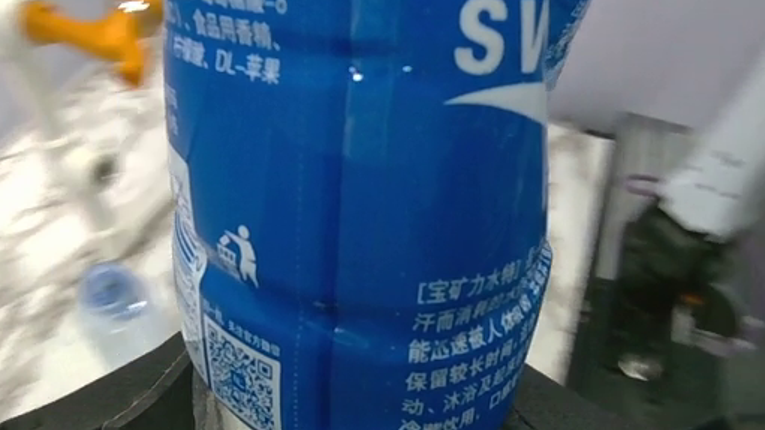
Question: When painting this scene from back to front, would the blue cap at 111,291 be painted before the bottle at 361,62?
Answer: yes

Question: Compared with the left side of the image, does the right side show more or less of the orange valve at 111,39?
Answer: less

Question: In a horizontally flipped copy of this image, which side of the orange valve would the bottle at 361,62 be on, left or right?
Answer: left

Question: To touch the blue cap at 111,291, would the camera have to travel farther than the bottle at 361,62 is from it?
Answer: yes

Question: Which way would you flick the bottle at 361,62, left or right from the camera's view, to shrink its gap to the blue cap at 111,291?
Answer: left

Question: Starting a slow upward pan at the bottom of the picture, which would a viewer see before the other: the orange valve or the blue cap at 111,291?
Answer: the blue cap

